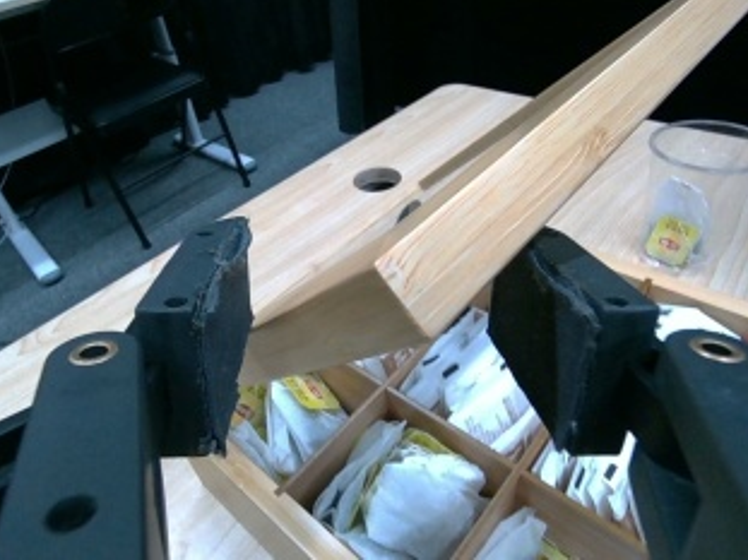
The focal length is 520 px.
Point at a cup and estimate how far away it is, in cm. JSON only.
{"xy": [691, 191], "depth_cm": 33.0}
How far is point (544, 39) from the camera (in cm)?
102.1
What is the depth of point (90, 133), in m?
1.488
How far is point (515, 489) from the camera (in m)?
0.211
